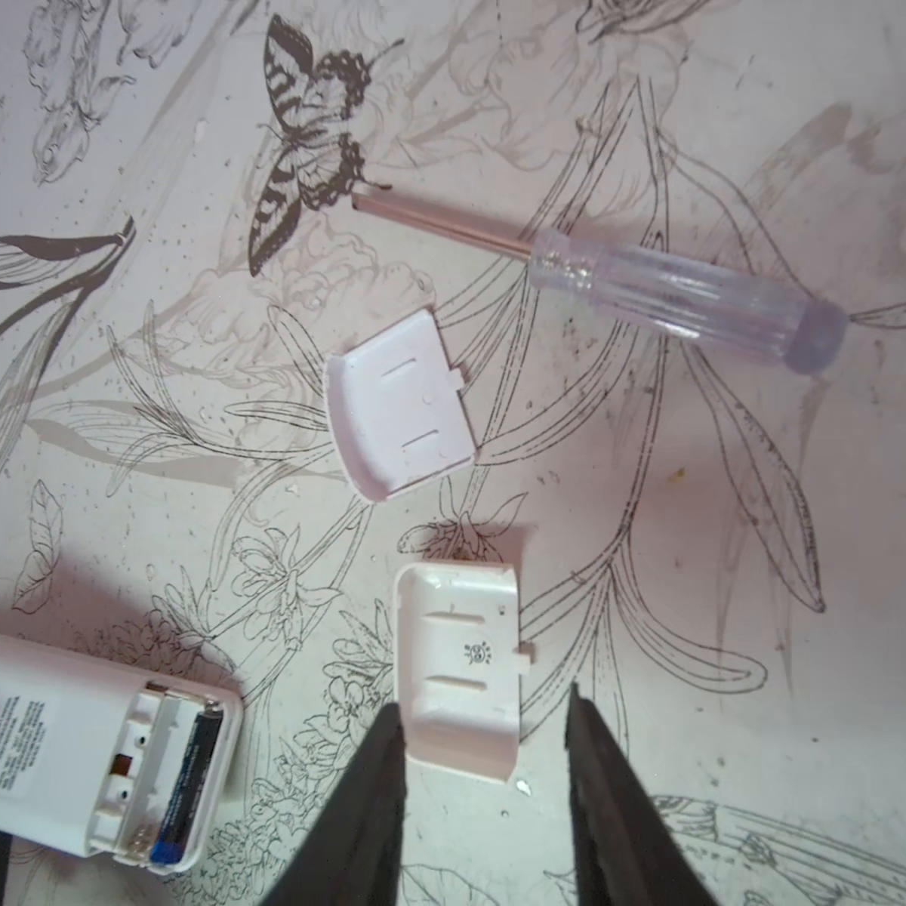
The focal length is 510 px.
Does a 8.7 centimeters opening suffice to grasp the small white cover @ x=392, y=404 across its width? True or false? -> true
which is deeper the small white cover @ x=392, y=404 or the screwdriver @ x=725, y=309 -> the small white cover
